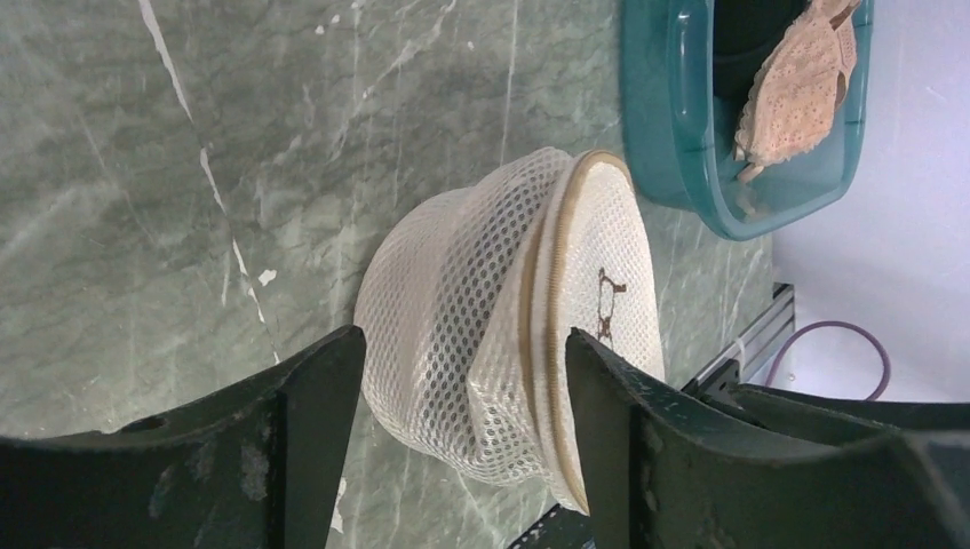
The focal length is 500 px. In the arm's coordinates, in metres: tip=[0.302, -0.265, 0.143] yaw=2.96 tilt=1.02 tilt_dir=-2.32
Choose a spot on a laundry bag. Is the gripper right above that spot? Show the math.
Laundry bag: at (510, 265)
Going straight down, the gripper lands at: (302, 294)
Offset right in the picture: about 0.040 m
Offset up in the picture: about 0.020 m
Picture right, in the arm's axes = (cos(yaw), sin(yaw)) = (cos(2.96), sin(2.96)) = (-0.984, 0.181)
Picture up, in the arm's axes = (-sin(yaw), cos(yaw)) = (-0.181, -0.984)
Move = offset right * picture right + offset up * picture up = 0.040 * (-0.984, 0.181) + 0.020 * (-0.181, -0.984) = (-0.043, -0.012) m
New position = tip + move = (0.302, -0.265) + (-0.043, -0.012) = (0.259, -0.277) m
Distance to move = sqrt((-0.043)^2 + (-0.012)^2) = 0.045 m
Lined up (within 0.02 m)? 0.045 >= 0.02, so no
